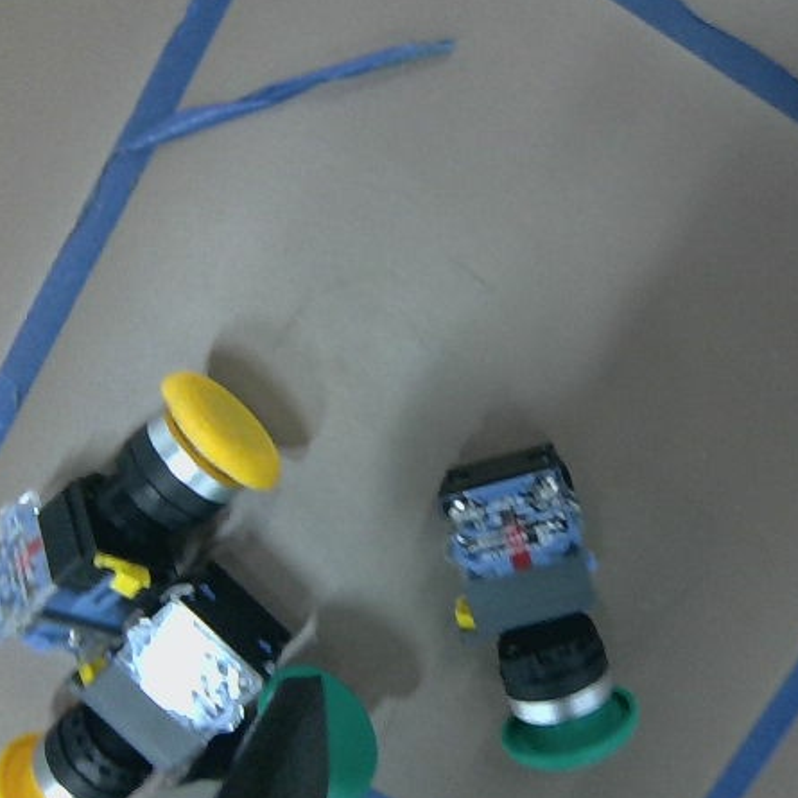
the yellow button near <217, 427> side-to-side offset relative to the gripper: Left 8.5 cm.
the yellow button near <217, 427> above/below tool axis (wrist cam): Up 4.3 cm.
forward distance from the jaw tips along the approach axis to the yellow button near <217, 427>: 5.2 cm.
